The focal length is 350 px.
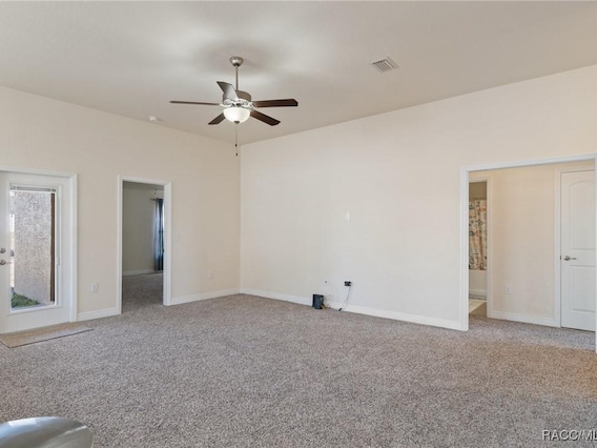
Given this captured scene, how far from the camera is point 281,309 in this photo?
5.60 m

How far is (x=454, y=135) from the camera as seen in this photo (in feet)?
15.3

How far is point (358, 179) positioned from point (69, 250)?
4.30 metres

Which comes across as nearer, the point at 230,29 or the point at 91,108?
the point at 230,29

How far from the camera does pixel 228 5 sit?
8.68 feet

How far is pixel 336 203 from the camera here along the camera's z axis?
5.76 metres

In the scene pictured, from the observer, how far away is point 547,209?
502 centimetres

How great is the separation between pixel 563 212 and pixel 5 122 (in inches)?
286

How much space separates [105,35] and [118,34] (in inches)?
4.7

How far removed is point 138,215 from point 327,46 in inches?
342

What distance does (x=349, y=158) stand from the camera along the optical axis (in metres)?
5.63

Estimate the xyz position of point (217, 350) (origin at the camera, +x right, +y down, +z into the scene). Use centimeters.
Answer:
(-86, 133, 364)

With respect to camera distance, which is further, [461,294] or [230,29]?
[461,294]

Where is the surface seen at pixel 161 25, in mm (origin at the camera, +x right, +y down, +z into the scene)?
(-1150, -1657, 2873)

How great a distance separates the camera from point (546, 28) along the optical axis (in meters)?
3.06

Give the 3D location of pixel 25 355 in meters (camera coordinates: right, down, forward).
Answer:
(-2.74, 1.32, 3.39)

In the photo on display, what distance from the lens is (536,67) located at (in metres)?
3.80

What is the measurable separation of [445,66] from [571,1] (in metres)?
1.15

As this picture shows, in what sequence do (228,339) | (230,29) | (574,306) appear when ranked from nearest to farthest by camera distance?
(230,29)
(228,339)
(574,306)

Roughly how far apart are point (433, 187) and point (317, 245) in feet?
6.84

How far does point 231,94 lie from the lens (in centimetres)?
315

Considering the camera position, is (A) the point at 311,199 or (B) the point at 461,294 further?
(A) the point at 311,199

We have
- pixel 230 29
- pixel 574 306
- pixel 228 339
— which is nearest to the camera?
pixel 230 29
